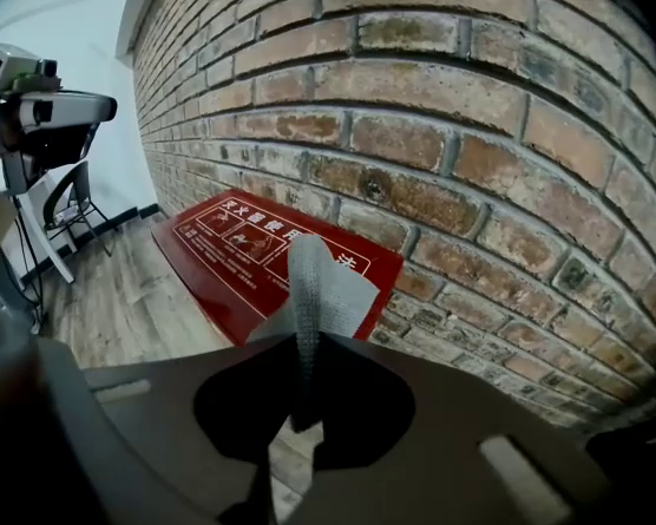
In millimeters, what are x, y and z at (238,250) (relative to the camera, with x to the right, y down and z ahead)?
(-110, -14, 203)

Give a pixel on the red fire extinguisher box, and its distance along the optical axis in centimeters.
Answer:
(234, 247), 20.7 centimeters

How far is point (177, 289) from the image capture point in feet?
2.363

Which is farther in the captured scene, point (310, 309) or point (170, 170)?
point (170, 170)

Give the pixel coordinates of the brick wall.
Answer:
(466, 129)

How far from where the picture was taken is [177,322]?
2.001 ft

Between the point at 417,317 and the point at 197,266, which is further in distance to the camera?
the point at 417,317

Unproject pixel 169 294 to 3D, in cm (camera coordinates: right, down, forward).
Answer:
(-78.3, 17.6, 69.1)

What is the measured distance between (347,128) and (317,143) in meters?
0.049

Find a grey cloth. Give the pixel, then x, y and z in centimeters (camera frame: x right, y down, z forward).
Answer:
(320, 287), at (-0.4, 1.4, 10.3)

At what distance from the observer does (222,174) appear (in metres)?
0.375

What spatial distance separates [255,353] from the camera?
0.069m

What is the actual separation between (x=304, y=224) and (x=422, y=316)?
0.241 metres

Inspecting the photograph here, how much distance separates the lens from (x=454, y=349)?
27.2cm

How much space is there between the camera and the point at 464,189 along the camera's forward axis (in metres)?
0.156

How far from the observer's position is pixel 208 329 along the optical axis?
62.7 cm

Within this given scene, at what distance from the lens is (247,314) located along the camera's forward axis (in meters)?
0.149

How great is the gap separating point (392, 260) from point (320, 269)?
0.137 meters

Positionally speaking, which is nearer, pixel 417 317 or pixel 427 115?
pixel 427 115

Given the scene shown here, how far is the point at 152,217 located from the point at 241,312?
187.9 centimetres
